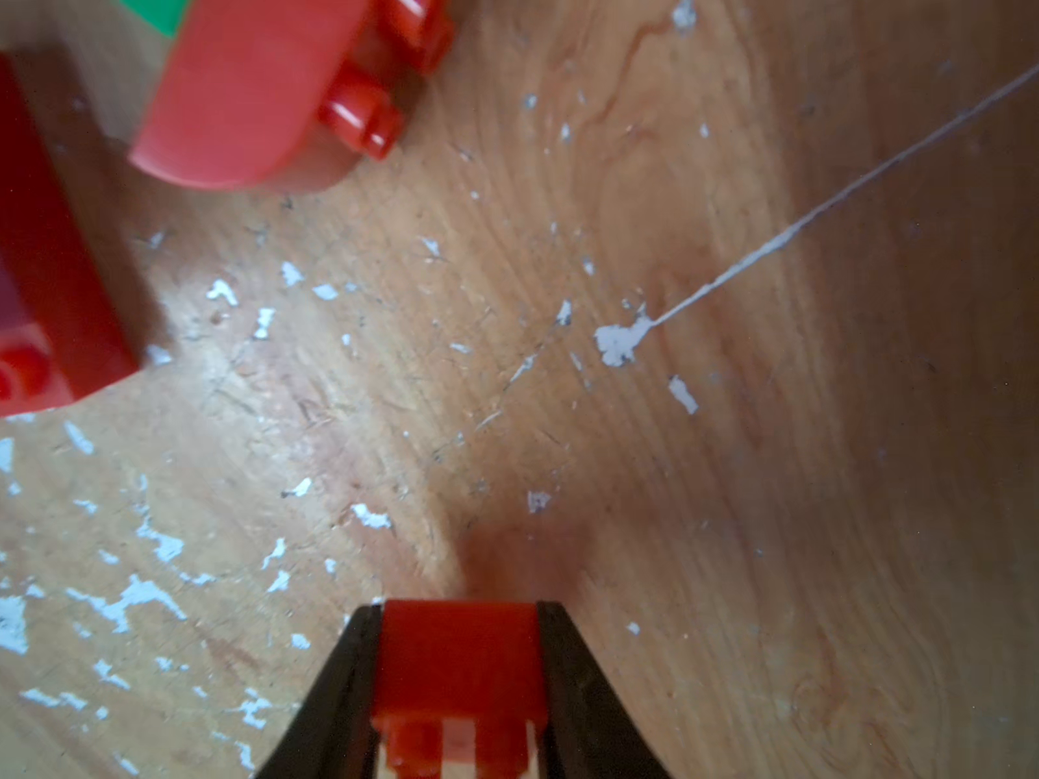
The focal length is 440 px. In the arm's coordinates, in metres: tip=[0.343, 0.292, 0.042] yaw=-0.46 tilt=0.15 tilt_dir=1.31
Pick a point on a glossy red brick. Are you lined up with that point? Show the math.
Glossy red brick: at (460, 661)
Going straight down, the gripper lands at: (462, 628)
Offset right in the image: about 0.000 m
Offset up in the image: about 0.009 m, after correcting for the viewing angle (in raw pixels, the point is below the landing spot)
Image right, in the arm's axes = (cos(yaw), sin(yaw)) = (cos(-0.46), sin(-0.46)) = (0.896, -0.444)
Image up, in the arm's axes = (-sin(yaw), cos(yaw)) = (0.444, 0.896)
Move = offset right * image right + offset up * image up = 0.000 * (0.896, -0.444) + 0.009 * (0.444, 0.896) = (0.004, 0.008) m
New position = tip + move = (0.343, 0.292) + (0.004, 0.008) = (0.347, 0.300) m
Distance to move = sqrt(0.004^2 + 0.008^2) = 0.009 m
Lined up (within 0.02 m)? 0.009 < 0.02, so yes
